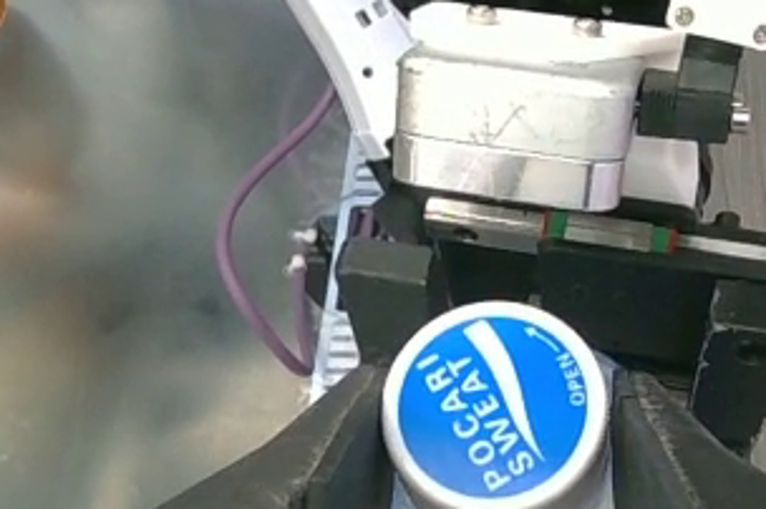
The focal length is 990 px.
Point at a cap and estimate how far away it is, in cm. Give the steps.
Pixel: (495, 409)
Endpoints: (384, 429), (605, 429)
Span in pixels = 605 − 384 = 221 px
True span ≈ 2.8 cm
Depth = focal length × true span / span in pixels = 990 × 2.8 / 221 = 12.5 cm
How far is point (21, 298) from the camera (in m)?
0.655
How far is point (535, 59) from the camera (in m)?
0.171
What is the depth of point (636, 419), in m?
0.118
